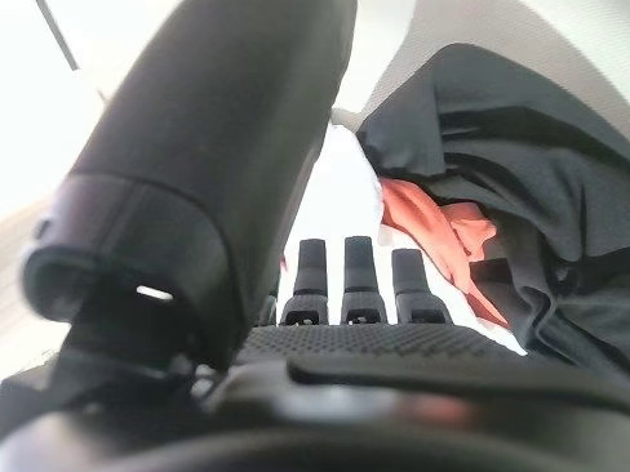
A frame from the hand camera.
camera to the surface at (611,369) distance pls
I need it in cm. Around 29.4 cm.
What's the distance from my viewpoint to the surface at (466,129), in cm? 29.1 cm or so.
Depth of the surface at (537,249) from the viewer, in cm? Roughly 28.1 cm from the viewpoint.
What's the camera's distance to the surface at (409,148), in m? 0.318 m.
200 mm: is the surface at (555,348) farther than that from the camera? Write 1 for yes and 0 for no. 1
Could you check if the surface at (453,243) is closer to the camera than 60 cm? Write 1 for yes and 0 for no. 1
